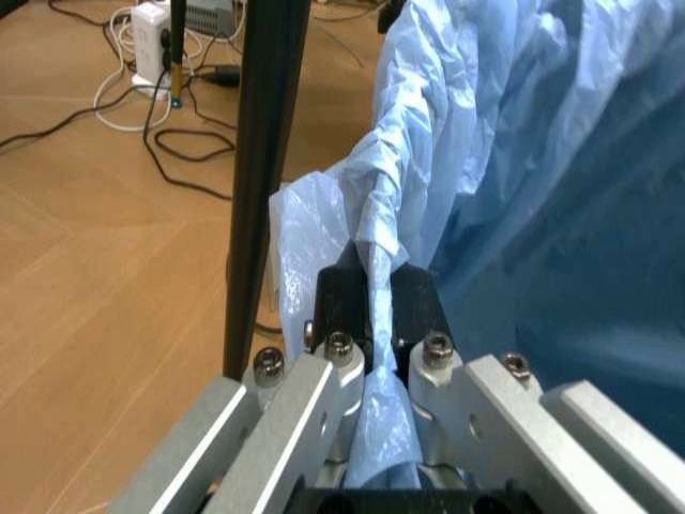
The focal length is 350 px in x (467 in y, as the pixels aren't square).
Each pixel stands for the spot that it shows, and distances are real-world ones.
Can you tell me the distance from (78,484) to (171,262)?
0.995ft

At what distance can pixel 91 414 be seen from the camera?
475 mm

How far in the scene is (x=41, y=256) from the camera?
59.4 centimetres

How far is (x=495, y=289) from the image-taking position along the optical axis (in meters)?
0.201

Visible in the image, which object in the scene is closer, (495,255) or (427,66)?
(427,66)

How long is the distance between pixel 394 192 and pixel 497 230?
9.8 cm

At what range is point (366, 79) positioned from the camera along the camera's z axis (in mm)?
1369

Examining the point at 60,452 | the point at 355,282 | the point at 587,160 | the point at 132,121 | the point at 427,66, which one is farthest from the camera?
the point at 132,121

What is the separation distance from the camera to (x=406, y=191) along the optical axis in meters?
0.131

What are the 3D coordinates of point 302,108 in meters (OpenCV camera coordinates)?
(-0.124, -0.365, 1.121)

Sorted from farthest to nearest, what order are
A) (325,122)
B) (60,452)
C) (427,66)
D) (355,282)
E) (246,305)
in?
(325,122) > (60,452) > (246,305) > (427,66) > (355,282)

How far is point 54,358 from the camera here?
1.660ft

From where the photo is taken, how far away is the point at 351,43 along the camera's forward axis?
5.140 ft

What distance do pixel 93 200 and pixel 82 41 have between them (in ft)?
1.935

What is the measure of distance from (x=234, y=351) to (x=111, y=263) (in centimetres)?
38.0

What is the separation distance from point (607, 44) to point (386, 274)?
0.133 m

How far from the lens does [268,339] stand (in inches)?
24.28

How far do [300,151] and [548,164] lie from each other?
33.62 inches

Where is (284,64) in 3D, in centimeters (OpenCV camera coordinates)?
(-4.3, -11.0, 26.1)

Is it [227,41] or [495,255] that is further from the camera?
[227,41]

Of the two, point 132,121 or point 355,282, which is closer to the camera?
point 355,282

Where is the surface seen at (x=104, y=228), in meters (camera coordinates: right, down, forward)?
(-0.454, -0.044, 0.659)

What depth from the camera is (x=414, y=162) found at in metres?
0.130
